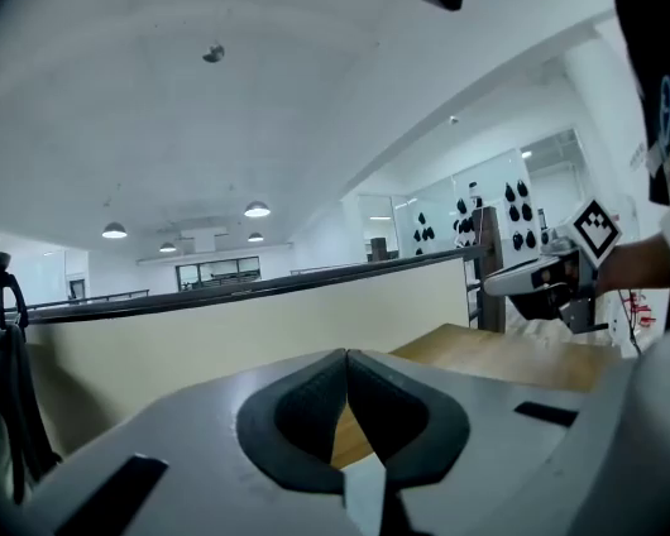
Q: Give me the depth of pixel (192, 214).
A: approx. 4347 millimeters
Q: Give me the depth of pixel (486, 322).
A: approx. 1019 millimeters
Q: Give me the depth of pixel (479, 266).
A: approx. 985 millimeters
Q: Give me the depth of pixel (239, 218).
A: approx. 5052 millimeters
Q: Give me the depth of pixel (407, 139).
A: approx. 1580 millimeters
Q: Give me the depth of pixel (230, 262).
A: approx. 5116 millimeters
